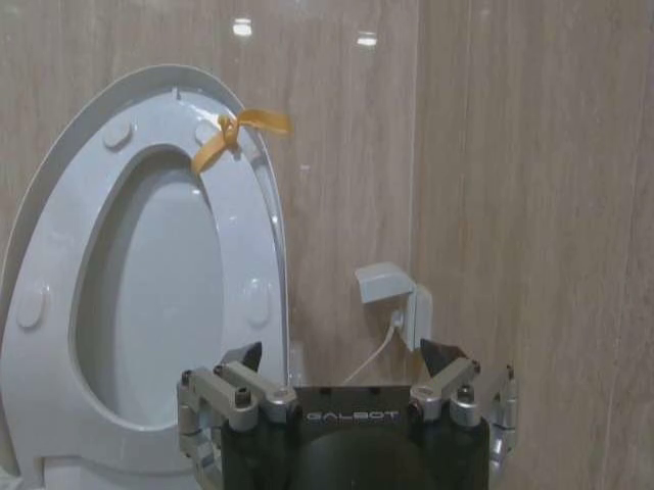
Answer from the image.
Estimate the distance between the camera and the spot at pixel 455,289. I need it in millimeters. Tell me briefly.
About 595 mm.
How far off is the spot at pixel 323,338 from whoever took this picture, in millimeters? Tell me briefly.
That's 762 mm.
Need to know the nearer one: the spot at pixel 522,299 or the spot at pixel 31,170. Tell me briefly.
Should be the spot at pixel 522,299.
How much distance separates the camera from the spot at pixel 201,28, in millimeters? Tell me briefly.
The camera is 747 mm from the spot at pixel 201,28.
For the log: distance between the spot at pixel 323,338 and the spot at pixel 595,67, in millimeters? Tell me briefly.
Looks like 596 mm.
